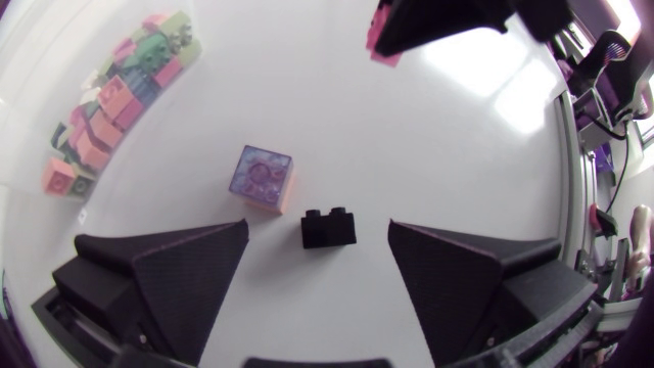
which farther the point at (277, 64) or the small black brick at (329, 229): The point at (277, 64)
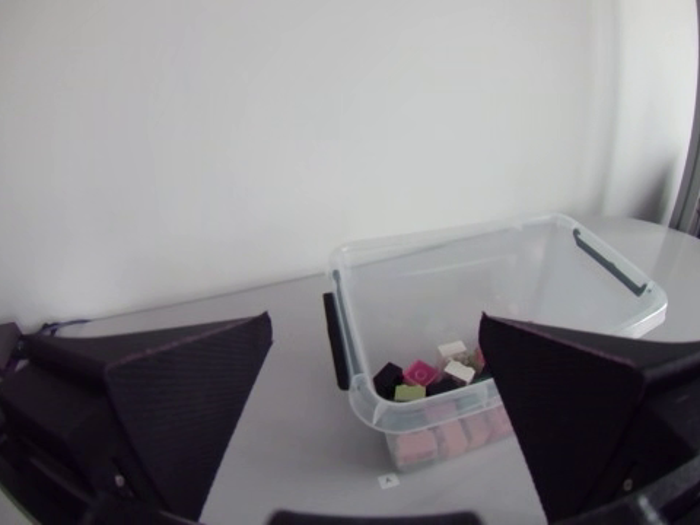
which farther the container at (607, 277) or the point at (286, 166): The point at (286, 166)
